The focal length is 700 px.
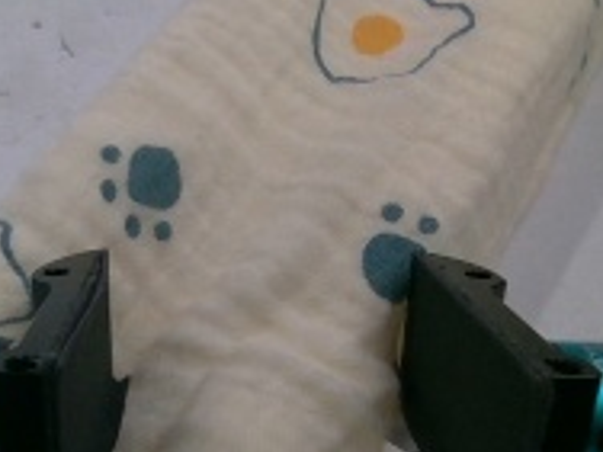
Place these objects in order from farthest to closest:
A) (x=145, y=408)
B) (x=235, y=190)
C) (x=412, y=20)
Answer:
(x=412, y=20) > (x=235, y=190) > (x=145, y=408)

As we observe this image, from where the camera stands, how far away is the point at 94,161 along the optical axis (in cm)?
10.3

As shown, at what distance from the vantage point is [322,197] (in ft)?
0.359

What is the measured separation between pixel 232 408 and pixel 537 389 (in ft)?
0.118

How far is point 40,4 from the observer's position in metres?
0.152

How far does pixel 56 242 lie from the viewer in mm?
95

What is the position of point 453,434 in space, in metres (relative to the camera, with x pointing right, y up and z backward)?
(0.018, -0.025, -0.086)

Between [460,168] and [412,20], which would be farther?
[412,20]

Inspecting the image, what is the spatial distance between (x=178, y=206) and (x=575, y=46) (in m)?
0.086

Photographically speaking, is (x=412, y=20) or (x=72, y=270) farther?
(x=412, y=20)

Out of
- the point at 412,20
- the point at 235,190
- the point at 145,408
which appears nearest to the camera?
the point at 145,408

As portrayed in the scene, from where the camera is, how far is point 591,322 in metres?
0.137

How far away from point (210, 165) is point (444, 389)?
1.97 inches

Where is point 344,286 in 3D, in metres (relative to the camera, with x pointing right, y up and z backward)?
(0.006, -0.009, -0.101)

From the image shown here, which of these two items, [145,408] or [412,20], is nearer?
[145,408]

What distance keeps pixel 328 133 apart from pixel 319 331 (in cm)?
3.8

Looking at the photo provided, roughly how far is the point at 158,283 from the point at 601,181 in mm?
100

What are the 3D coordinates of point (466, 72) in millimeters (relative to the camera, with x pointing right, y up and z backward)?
(28, 27, -130)

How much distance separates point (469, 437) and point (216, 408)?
30 millimetres

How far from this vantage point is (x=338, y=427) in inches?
3.55

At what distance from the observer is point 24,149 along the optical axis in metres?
0.133

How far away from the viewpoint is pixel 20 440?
0.066 meters

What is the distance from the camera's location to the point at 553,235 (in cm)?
14.5
